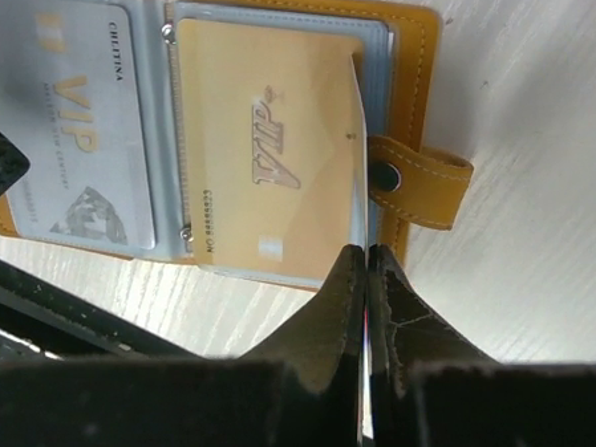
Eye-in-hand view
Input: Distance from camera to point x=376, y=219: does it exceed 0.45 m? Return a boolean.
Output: false
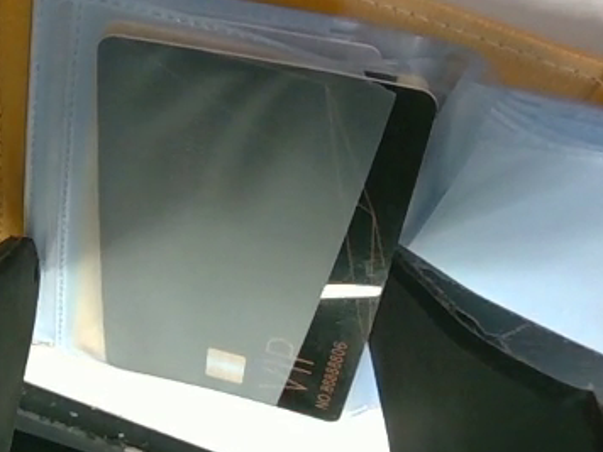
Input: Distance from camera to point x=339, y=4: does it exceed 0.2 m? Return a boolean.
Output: false
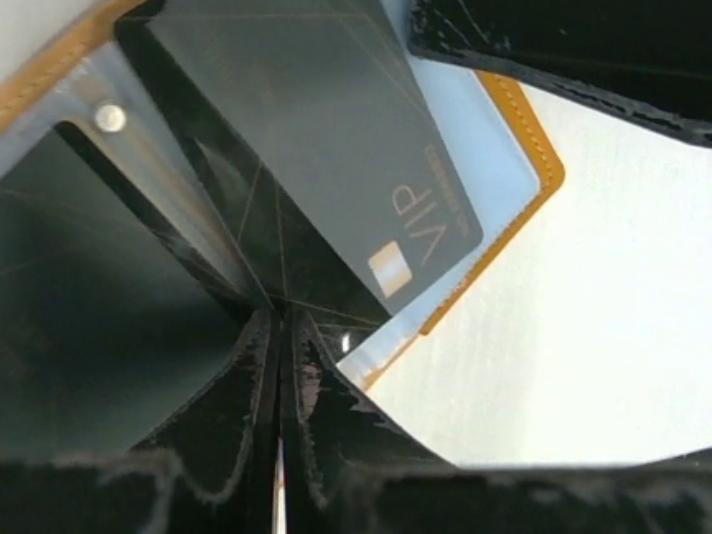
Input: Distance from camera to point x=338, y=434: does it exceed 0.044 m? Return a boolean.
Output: true
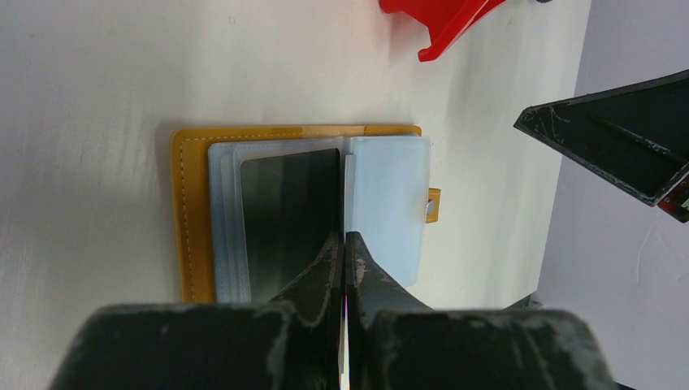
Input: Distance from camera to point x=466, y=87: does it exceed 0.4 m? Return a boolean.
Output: false
